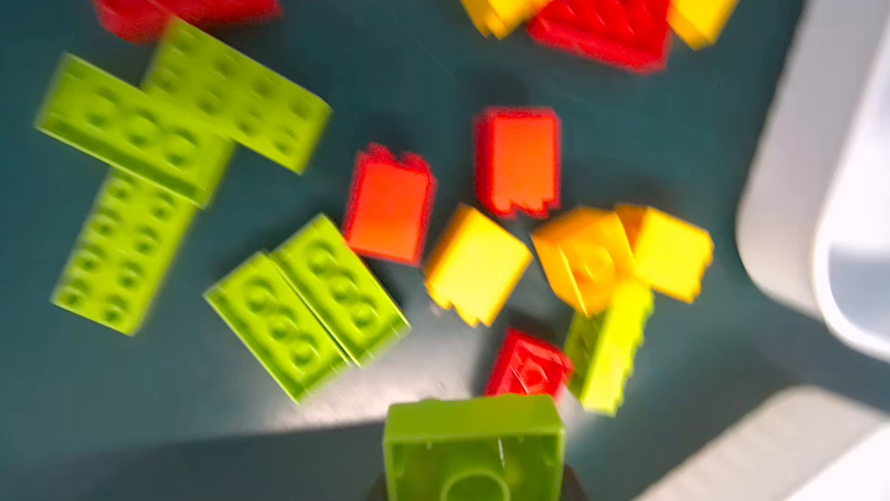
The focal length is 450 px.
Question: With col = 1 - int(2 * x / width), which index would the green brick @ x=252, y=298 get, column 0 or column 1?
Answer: Column 1

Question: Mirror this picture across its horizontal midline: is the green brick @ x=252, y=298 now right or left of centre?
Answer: Left

